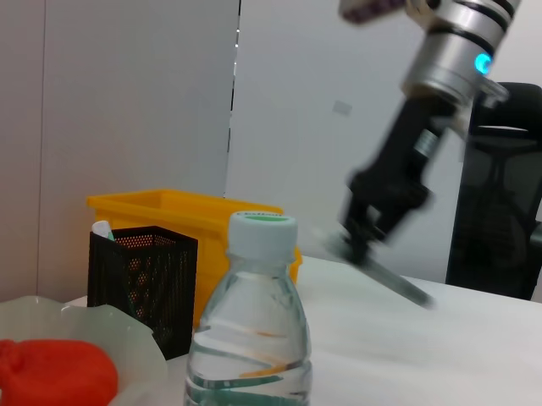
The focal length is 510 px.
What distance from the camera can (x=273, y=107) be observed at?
89.3 centimetres

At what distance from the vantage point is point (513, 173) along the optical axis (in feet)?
6.837

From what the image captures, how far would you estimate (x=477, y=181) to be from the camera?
2142 millimetres

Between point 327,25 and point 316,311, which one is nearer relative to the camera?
point 316,311

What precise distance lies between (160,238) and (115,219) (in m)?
0.087

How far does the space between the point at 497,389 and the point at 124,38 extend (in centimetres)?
57.1

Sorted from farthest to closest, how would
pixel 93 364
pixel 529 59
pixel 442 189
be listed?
pixel 529 59 > pixel 442 189 > pixel 93 364

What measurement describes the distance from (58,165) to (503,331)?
1.819ft

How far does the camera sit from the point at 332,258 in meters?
0.894

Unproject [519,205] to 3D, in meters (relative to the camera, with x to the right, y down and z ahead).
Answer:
(1.003, 0.000, 2.055)

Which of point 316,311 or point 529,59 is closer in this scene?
point 316,311

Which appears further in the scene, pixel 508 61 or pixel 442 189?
pixel 508 61

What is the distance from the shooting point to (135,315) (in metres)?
0.436

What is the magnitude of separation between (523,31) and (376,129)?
1706mm

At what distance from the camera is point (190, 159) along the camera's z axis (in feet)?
2.694

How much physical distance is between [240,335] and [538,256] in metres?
1.759

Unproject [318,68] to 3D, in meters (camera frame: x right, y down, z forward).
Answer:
(0.088, -0.228, 0.864)

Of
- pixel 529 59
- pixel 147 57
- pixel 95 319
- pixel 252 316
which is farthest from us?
pixel 529 59

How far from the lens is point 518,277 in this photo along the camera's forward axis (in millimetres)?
1937

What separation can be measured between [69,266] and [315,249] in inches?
16.84

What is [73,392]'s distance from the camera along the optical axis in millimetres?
316

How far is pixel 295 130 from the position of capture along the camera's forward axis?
88.8 cm

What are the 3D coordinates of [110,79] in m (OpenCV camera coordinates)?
(-0.191, -0.155, 0.642)
